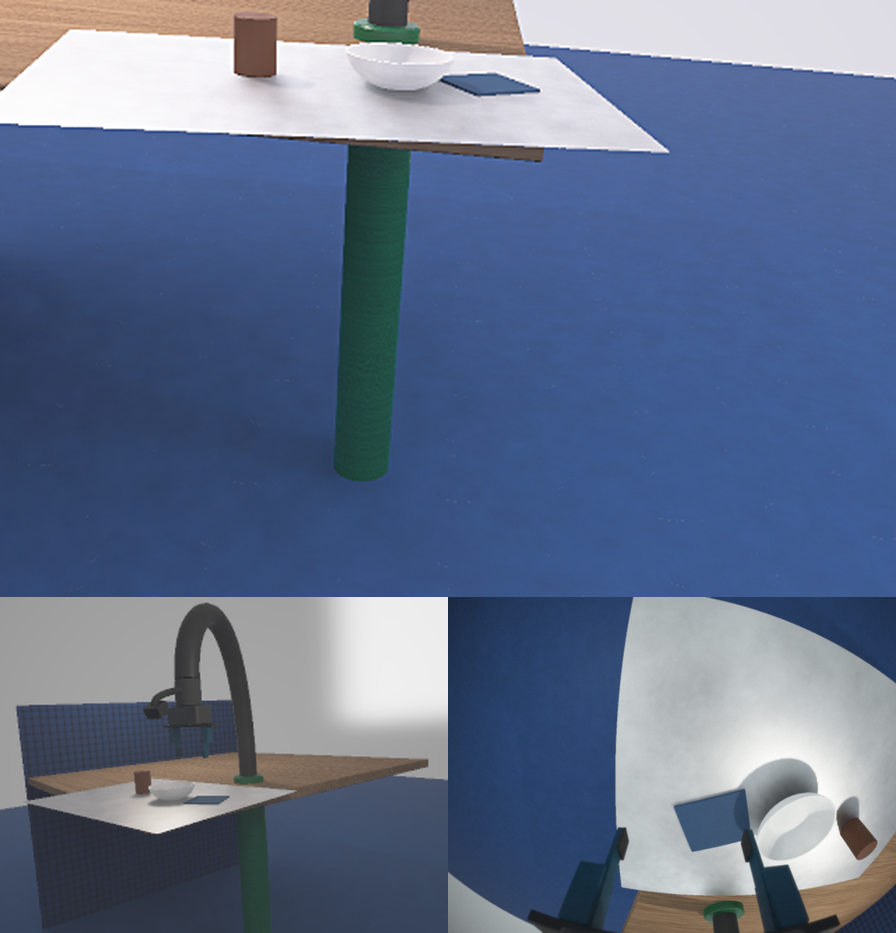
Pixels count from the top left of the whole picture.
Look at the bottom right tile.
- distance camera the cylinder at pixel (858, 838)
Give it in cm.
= 23.0
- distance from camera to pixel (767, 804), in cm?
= 25.0
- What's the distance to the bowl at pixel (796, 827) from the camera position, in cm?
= 26.3
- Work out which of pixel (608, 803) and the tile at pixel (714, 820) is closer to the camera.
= tile at pixel (714, 820)
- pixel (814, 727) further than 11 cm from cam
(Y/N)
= Y
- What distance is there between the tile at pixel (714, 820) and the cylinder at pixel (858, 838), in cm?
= 24.4
